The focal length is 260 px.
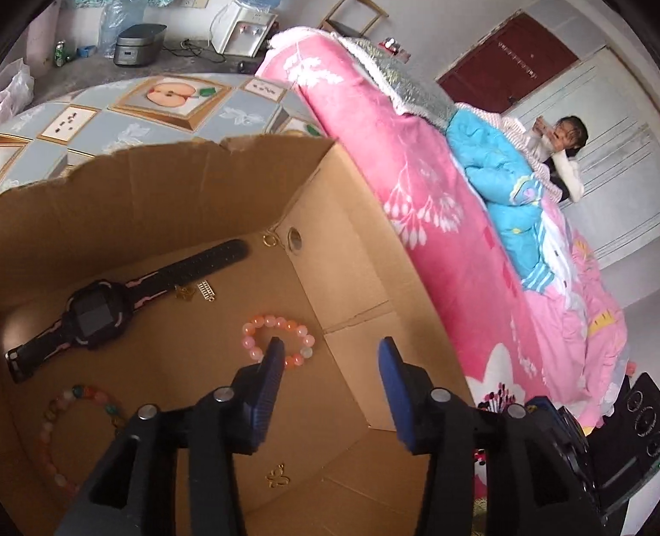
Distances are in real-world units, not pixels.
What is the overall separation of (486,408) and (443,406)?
0.320 meters

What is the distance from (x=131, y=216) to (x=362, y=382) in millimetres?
205

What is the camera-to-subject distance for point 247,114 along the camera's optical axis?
28.8 centimetres

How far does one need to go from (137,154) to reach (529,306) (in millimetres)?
719

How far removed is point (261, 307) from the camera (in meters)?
0.202

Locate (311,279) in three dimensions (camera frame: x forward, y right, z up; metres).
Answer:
(0.217, -0.015, -0.010)

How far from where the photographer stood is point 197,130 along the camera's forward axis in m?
0.240

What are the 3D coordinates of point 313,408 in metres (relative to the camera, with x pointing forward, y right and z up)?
(0.189, -0.013, -0.112)

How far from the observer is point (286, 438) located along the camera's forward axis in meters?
0.167

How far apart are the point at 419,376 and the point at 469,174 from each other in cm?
66.6

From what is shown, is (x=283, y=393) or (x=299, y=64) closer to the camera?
(x=283, y=393)

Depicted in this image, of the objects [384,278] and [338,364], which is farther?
[338,364]

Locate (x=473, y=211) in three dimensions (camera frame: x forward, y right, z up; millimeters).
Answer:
(478, 296, 119)

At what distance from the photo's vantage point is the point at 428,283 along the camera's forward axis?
33.0 centimetres

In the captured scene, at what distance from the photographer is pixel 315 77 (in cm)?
41.6

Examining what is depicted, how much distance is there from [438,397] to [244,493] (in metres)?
0.167

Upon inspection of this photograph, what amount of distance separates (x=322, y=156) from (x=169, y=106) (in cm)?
23.4

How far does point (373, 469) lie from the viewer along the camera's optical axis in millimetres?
146

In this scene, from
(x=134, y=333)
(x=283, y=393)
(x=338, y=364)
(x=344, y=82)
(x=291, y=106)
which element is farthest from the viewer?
(x=344, y=82)

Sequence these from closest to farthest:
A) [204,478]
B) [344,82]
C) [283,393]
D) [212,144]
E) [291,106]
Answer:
[204,478] < [212,144] < [283,393] < [291,106] < [344,82]

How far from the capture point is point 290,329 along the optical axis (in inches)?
8.14

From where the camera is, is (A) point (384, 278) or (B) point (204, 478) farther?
(A) point (384, 278)

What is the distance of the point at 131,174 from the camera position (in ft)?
0.311
